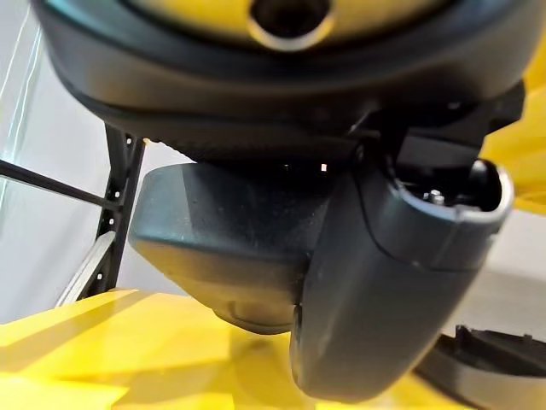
Camera distance of point column 368, row 207 (mm)? A rough figure will do.
62 mm
point column 336, row 230 or point column 329, row 68 nearer to camera
point column 329, row 68
Given point column 142, row 196 and point column 366, row 128, return the one closer to the camera.
point column 366, row 128
What is the direct line distance between point column 329, row 68 and point column 336, row 230 (mm)? A rough figure will do.
40 mm
What's the z-distance of point column 229, row 137 from the camera (mm)? A rough figure will do.
63 mm
please estimate depth for point column 334, row 102
[mm] A rough figure will do.
52 mm
